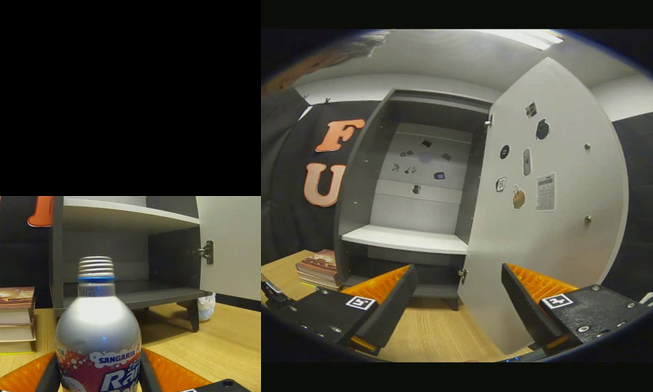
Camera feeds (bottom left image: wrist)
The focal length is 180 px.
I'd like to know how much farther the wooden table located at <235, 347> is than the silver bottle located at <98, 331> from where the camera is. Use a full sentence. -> The range offset of the wooden table located at <235, 347> beyond the silver bottle located at <98, 331> is 27.8 cm.
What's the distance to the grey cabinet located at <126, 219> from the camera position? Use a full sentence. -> The camera sees the grey cabinet located at <126, 219> at a depth of 37.0 cm.
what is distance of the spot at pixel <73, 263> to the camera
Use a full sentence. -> The scene depth at the spot at pixel <73, 263> is 53.1 cm.
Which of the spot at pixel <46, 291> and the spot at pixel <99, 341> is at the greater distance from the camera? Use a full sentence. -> Checking the spot at pixel <46, 291> against the spot at pixel <99, 341>, the farther from the camera turns out to be the spot at pixel <46, 291>.
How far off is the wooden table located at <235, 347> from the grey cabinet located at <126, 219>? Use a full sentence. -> The 3D distance between the grey cabinet located at <126, 219> and the wooden table located at <235, 347> comes to 45.0 cm.
